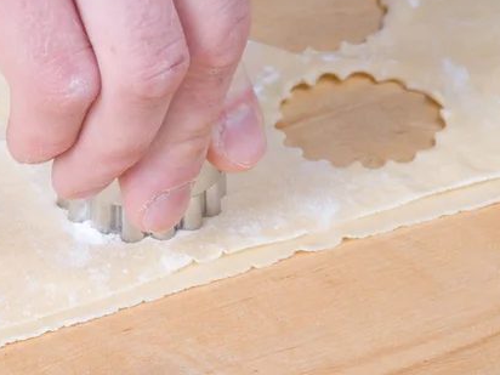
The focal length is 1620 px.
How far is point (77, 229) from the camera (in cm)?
47.6
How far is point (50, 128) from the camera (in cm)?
40.1
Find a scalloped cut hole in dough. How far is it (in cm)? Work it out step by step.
Location: (359, 121)
Edge pixels: (282, 118), (444, 124)
Apparent size = √((444 − 282)² + (124 − 118)²) = 162 px
Physical size ≈ 5.2 cm
Distance from the camera = focal length × physical size / apparent size = 1620 × 5.2 / 162 = 52.0 cm
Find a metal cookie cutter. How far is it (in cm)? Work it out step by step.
Location: (129, 233)
Edge pixels: (69, 219), (225, 194)
Apparent size = √((225 − 69)² + (219 − 194)²) = 158 px
Physical size ≈ 4.6 cm
Distance from the camera = focal length × physical size / apparent size = 1620 × 4.6 / 158 = 47.2 cm
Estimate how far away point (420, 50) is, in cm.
53.9
